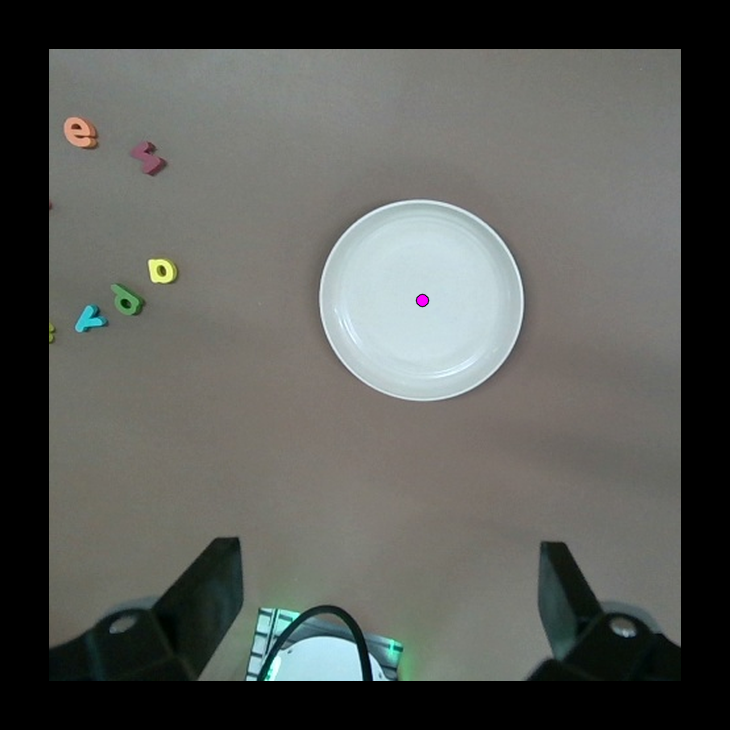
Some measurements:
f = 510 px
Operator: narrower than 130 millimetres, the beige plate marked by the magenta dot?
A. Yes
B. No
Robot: B
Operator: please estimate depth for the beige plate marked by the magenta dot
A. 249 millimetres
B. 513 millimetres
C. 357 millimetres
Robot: B
